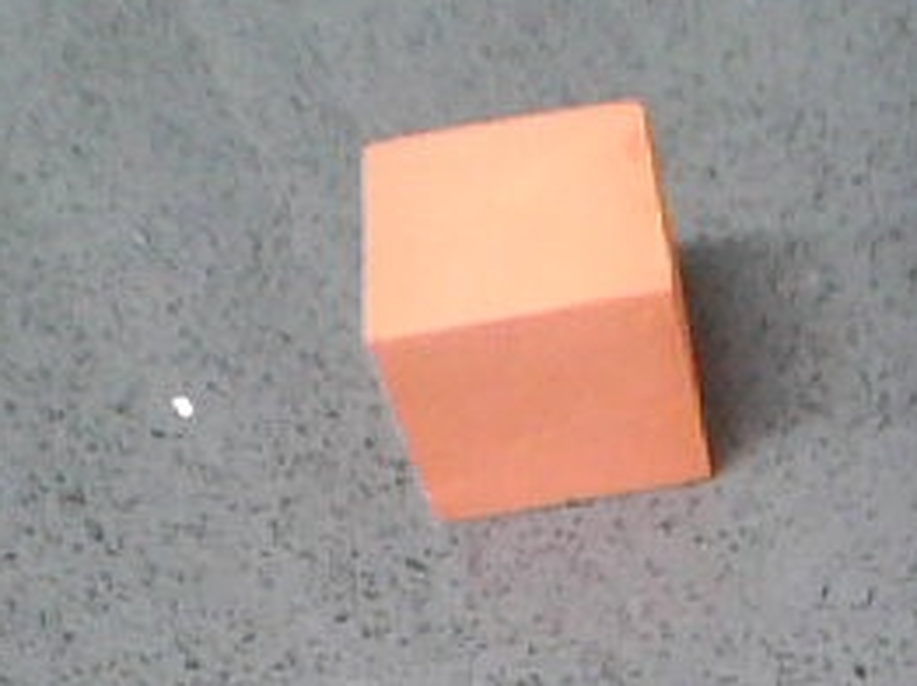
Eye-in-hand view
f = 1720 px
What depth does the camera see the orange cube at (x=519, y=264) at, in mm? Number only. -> 340
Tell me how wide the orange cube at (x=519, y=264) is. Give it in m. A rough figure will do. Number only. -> 0.06
